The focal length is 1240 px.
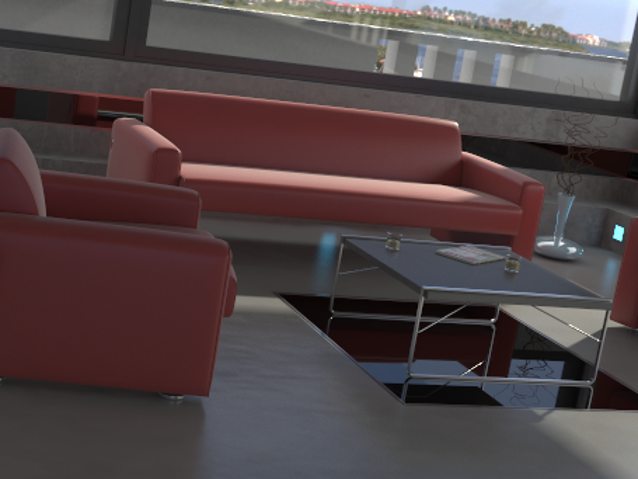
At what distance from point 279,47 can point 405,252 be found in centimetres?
297

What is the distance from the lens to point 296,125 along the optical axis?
8160 millimetres

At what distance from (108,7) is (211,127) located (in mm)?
1288

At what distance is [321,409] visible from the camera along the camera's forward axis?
5254 millimetres

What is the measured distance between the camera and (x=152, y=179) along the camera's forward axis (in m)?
7.05

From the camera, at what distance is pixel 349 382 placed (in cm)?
566

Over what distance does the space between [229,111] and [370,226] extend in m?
1.67

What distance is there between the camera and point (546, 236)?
30.2 feet

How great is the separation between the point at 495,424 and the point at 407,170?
327 centimetres

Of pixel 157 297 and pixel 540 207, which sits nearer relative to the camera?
pixel 157 297

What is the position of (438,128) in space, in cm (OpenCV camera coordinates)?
(80, -76, 862)

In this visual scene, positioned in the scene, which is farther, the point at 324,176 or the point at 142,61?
the point at 142,61

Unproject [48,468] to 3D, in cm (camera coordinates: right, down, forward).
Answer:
(-92, 78, 420)

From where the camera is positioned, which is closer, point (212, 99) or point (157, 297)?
point (157, 297)

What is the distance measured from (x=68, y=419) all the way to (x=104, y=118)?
4175 millimetres

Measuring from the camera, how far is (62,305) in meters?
4.79

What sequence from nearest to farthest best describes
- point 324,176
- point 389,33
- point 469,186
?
point 324,176, point 469,186, point 389,33

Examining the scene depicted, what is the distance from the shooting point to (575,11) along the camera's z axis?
9871 millimetres

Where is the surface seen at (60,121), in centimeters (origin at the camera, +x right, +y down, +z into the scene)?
(-177, -81, 839)

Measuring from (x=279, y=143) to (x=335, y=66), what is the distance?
53.4 inches

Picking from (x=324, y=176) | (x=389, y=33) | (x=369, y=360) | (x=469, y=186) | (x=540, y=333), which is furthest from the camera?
(x=389, y=33)

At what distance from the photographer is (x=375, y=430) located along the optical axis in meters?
5.13

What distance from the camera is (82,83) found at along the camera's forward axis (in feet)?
27.5
